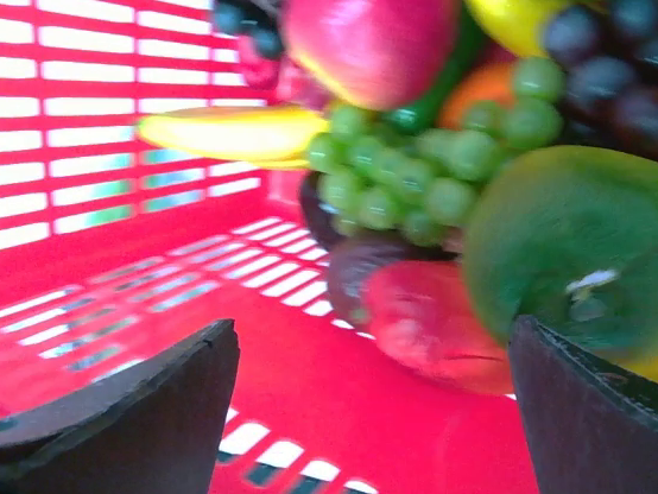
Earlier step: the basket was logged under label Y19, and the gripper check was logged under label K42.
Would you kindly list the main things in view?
Red basket, green grapes, dark grapes, other colourful fruit, gripper fingers

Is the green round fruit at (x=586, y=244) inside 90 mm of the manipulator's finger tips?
Yes.

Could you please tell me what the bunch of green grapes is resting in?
The green grapes are in a red basket, among other pieces of fruit.

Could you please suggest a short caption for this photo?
Colourful fruit in a slatted basket

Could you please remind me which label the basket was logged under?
The basket was logged under label Y19.

